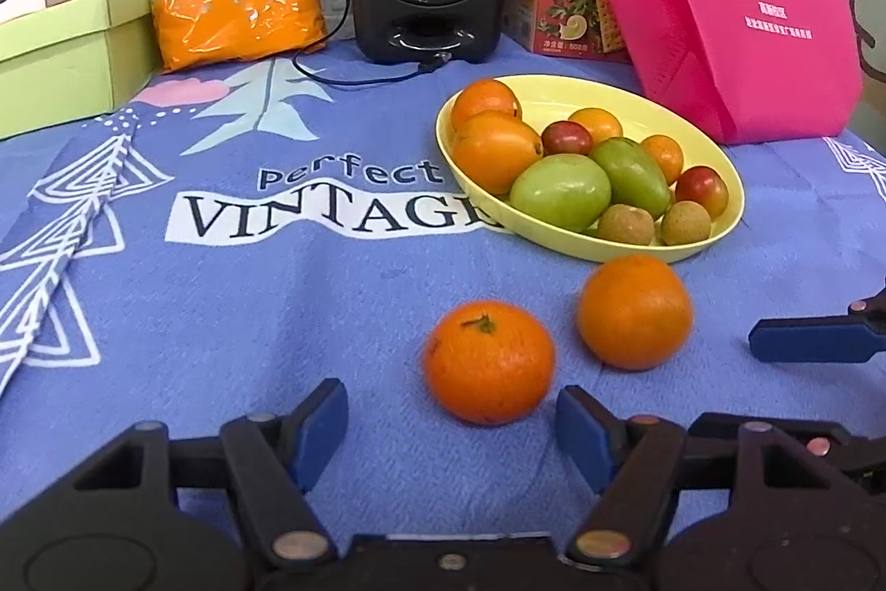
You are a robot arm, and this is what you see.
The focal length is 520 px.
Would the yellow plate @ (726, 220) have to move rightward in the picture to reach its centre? no
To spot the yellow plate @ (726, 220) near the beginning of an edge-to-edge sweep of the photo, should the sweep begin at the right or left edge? right
